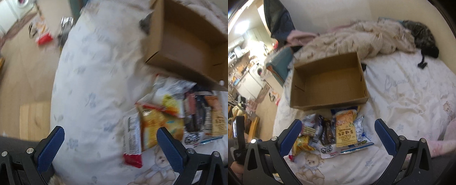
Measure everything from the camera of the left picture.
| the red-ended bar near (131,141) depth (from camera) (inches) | 6.6 |
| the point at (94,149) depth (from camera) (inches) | 7.1 |
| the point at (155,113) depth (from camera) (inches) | 7.0 |
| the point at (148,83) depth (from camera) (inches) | 9.6 |
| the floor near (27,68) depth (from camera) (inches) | 30.9 |
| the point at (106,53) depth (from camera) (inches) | 10.6 |
